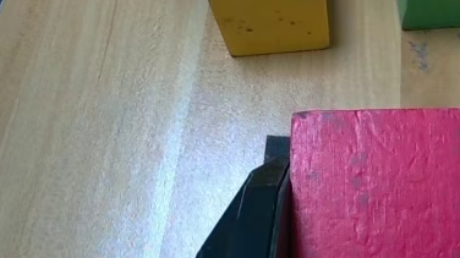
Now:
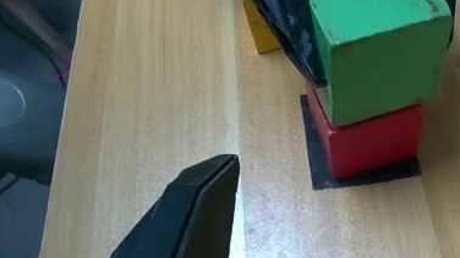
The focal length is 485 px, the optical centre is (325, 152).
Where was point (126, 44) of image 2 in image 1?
[66, 10]
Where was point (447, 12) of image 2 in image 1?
moved
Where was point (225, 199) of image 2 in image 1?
on the gripper
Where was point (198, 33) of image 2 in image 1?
[160, 12]
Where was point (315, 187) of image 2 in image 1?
out of view
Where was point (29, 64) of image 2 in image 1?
out of view
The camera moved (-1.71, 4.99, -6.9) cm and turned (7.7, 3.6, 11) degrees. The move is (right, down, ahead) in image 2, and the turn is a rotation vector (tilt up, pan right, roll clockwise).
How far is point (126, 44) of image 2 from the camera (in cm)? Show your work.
In image 1: (66, 10)
Lens distortion: small
With the camera's turn undone = (66, 10) rotated by (-7.7, -3.6, -11) degrees = (15, 129)
Shift in x = 15 - 126 = -111 px
Pixels from centre = 15 - 325 = -310 px
Depth = (focal length · move right - pixels from centre · move ahead) / shift = (485 · (-1.71) - (-310) · (-6.9)) / (-111) = (-829.35 - 2139) / (-111) = -2968.35 / (-111) = 26.7 cm
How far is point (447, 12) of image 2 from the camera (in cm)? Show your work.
In image 1: it moved, so can't triangulate
Depth by eye ≈ 14.5 cm
